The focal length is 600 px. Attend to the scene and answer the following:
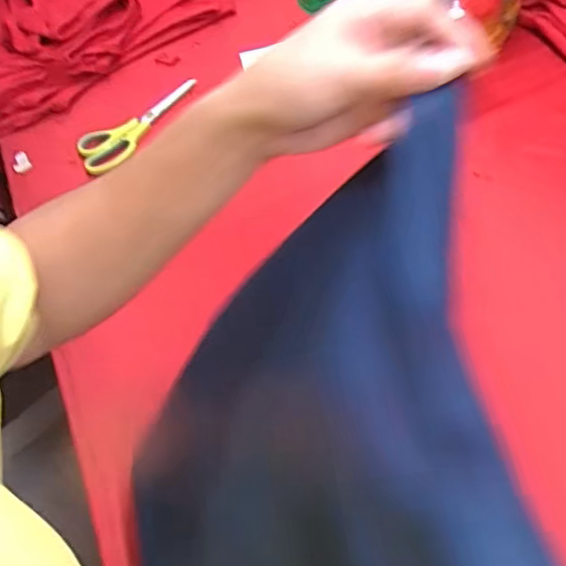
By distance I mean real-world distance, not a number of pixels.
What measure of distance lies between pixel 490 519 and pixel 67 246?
29.0cm

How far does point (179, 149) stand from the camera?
1.151ft

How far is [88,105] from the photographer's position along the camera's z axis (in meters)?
0.795

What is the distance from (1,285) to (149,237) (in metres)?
0.091

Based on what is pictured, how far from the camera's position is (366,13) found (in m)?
0.309

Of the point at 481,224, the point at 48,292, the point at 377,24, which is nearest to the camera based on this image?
the point at 377,24

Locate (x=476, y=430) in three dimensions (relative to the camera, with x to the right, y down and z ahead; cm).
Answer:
(6.7, 5.1, 20.8)

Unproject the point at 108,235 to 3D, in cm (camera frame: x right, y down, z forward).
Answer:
(-10.9, -3.0, 37.8)

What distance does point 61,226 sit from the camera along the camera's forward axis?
381 millimetres

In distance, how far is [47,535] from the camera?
301 millimetres

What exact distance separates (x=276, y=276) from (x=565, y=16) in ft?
1.800

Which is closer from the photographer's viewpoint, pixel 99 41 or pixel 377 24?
pixel 377 24

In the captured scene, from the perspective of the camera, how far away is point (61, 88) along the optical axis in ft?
2.578

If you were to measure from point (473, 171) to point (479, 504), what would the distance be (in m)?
0.487

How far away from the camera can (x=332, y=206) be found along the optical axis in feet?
1.186

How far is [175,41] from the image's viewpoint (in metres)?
0.832

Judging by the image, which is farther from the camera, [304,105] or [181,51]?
[181,51]

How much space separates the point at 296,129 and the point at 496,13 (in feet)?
1.667

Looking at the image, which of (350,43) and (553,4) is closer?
(350,43)

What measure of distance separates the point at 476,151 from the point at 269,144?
1.240 feet

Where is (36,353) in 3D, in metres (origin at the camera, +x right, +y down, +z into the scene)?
(-0.168, 0.048, 0.411)

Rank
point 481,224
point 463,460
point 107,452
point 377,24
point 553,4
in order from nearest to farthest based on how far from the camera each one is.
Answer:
point 463,460 < point 377,24 < point 107,452 < point 481,224 < point 553,4

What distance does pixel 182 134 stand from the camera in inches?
13.77
